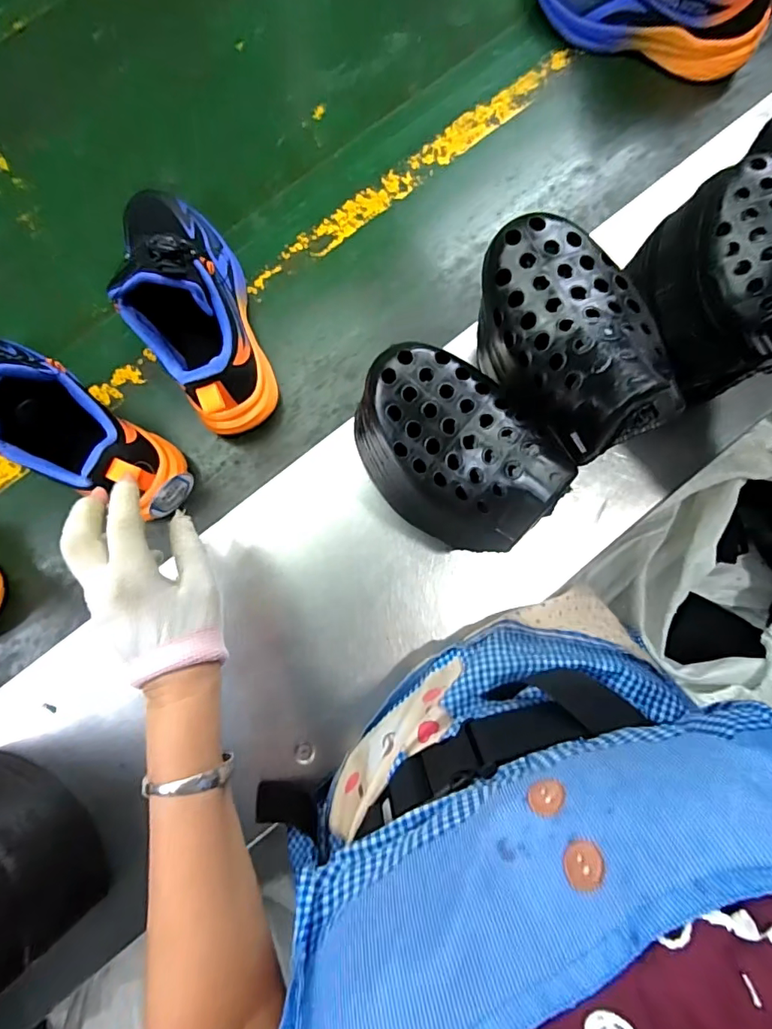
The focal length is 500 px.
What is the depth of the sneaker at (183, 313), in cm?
43.5
